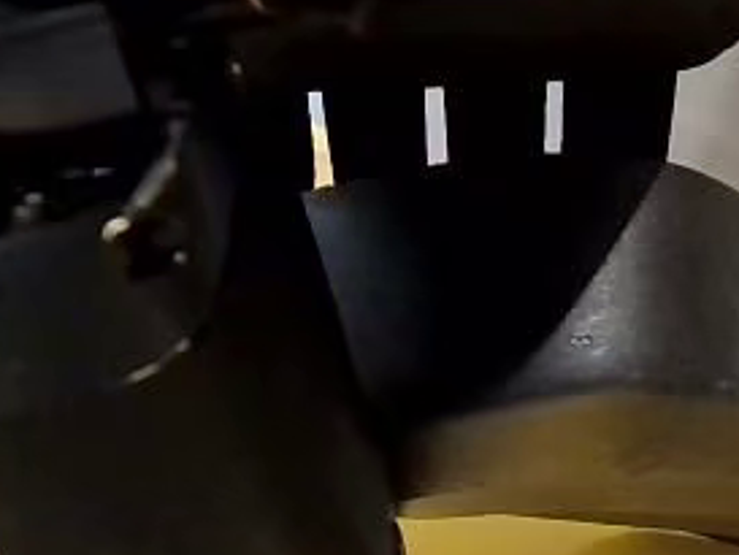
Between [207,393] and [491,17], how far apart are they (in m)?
0.037

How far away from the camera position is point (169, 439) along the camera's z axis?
0.202ft

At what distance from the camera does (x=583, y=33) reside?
0.072m

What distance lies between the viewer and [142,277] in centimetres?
5.7

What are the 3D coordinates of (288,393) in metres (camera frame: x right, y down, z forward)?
(-0.007, 0.009, 0.067)

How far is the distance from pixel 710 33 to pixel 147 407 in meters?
0.059

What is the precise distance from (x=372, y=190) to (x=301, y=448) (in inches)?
1.47

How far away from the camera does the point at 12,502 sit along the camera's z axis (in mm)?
64

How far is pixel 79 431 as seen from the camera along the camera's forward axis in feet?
0.198

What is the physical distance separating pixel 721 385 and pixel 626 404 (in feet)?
0.038

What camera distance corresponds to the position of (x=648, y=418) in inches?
3.26

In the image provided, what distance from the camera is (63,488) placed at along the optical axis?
0.063m

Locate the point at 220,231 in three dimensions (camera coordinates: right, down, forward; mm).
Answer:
(-11, -3, 60)

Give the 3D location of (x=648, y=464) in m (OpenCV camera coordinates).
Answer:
(0.031, 0.021, 0.090)

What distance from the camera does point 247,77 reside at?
2.76 inches

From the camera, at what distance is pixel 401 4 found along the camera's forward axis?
0.207 ft
